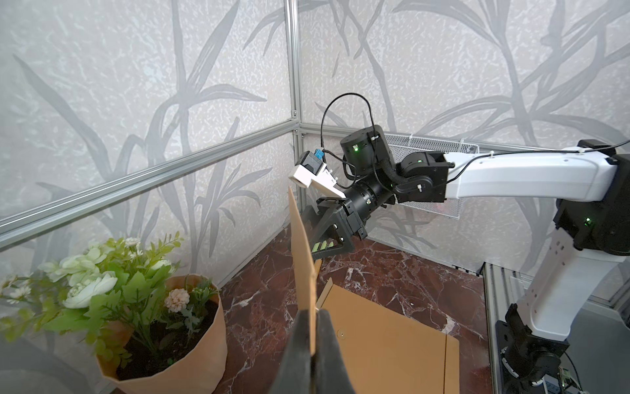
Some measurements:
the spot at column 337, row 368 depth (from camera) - 6.4 centimetres
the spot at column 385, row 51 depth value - 65.6 centimetres
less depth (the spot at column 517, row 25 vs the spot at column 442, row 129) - the spot at column 517, row 25
